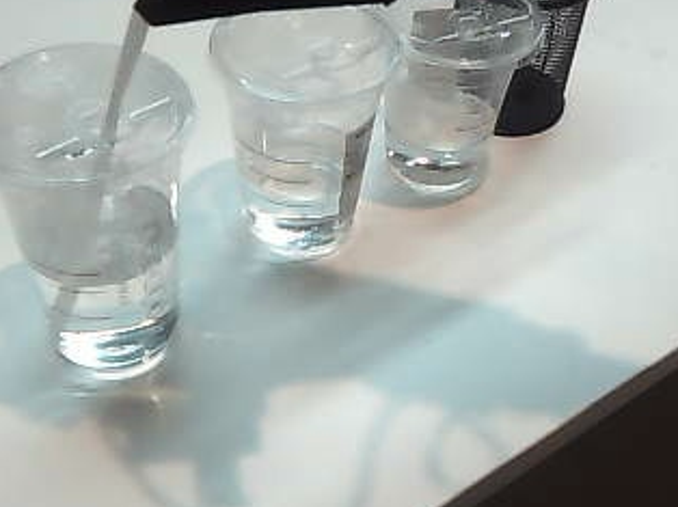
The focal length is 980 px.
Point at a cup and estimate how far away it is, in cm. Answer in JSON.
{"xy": [89, 203], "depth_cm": 40.1}
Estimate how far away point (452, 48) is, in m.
0.522
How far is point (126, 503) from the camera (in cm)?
45.1
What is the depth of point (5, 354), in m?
0.508
